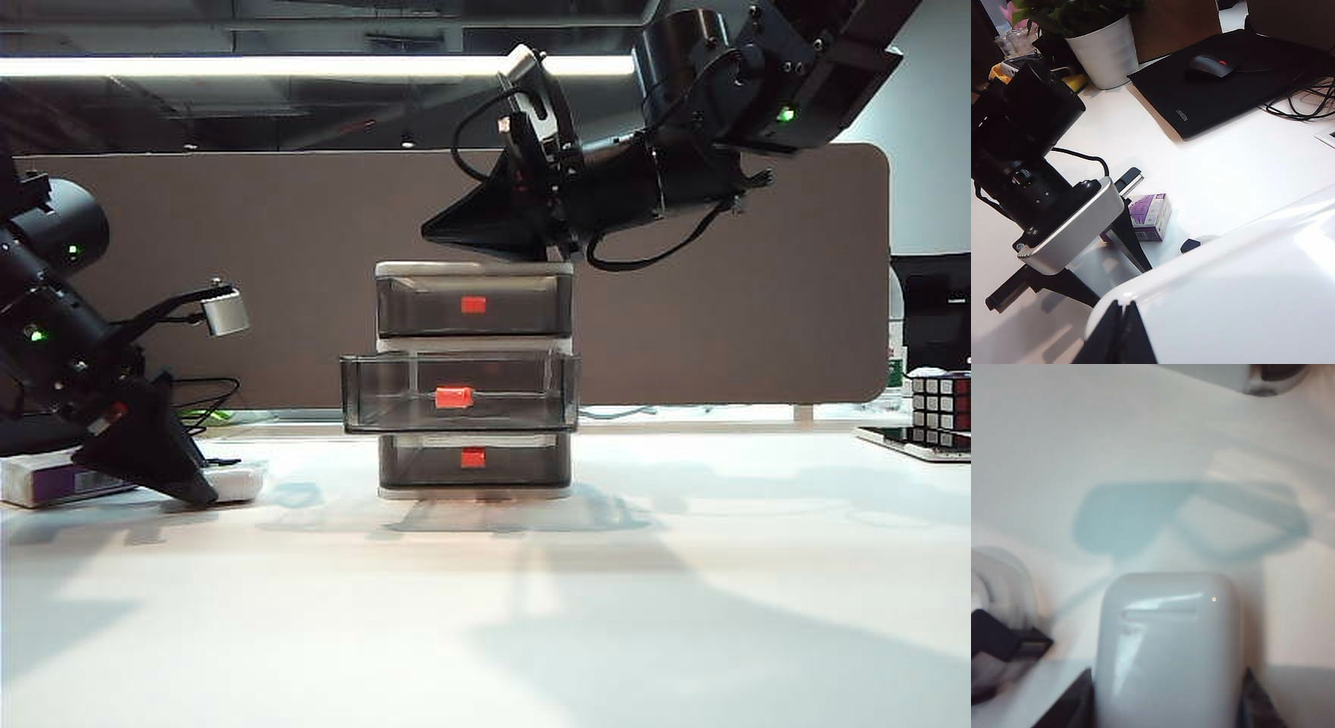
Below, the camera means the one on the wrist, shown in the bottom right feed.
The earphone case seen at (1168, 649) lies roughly 1.2 cm from the fingertips.
